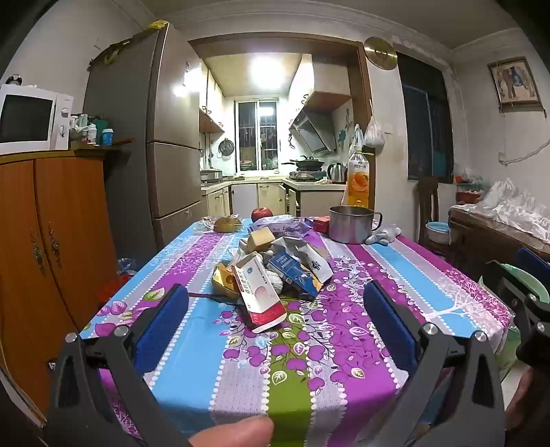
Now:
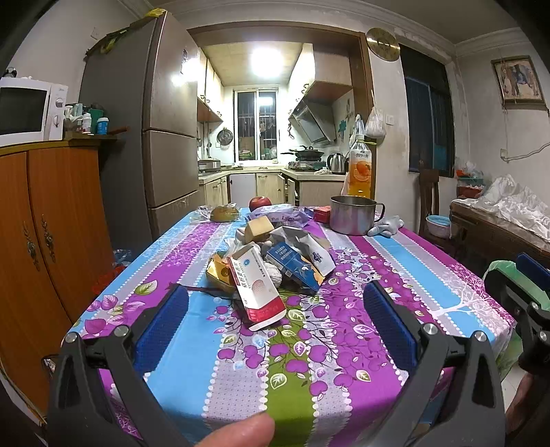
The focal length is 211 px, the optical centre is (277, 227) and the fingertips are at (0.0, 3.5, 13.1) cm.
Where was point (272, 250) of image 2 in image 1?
[274, 259]
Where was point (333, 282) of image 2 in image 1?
[331, 288]
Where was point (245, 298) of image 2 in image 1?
[248, 303]
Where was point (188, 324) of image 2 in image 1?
[195, 327]
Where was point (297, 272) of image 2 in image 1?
[296, 280]
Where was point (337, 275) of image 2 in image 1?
[334, 282]
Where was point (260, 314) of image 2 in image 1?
[262, 317]
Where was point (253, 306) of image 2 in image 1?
[256, 310]
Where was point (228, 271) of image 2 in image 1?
[232, 279]
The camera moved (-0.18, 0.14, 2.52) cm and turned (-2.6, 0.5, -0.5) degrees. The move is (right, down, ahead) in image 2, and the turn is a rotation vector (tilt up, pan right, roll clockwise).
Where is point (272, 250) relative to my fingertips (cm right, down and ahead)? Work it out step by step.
In image 1: (274, 259)
Lens distortion: small
With the camera's turn undone = (274, 259) rotated by (2.6, -0.5, 0.5) degrees = (272, 249)
Parallax in y = 249 − 250 = -1 px, too small to triangulate
Depth ≈ 34.1 cm
Right of the camera = (x − centre x) × depth / focal length = (272 − 277) × 34.1 / 211 = -0.8 cm
Down from the camera = (y − centre y) × depth / focal length = (250 − 227) × 34.1 / 211 = 3.7 cm
Offset = (right, down, depth) − fingertips = (-0.8, 3.7, 34.1) − (0.0, 3.5, 13.1) = (-0.8, 0.2, 21.0) cm
Would closing now pinch that exact spot? no
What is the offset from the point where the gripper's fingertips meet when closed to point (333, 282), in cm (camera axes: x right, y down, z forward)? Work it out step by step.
In image 1: (331, 288)
Lens distortion: small
With the camera's turn undone = (331, 288) rotated by (2.6, -0.5, 0.5) degrees = (328, 278)
Parallax in x = 328 − 333 = -5 px, too small to triangulate
Depth ≈ 34.8 cm
Right of the camera ≈ 9.8 cm
Down from the camera ≈ 9.6 cm
Offset = (right, down, depth) − fingertips = (9.8, 9.6, 34.8) − (0.0, 3.5, 13.1) = (9.8, 6.1, 21.7) cm
Would closing now pinch that exact spot? no
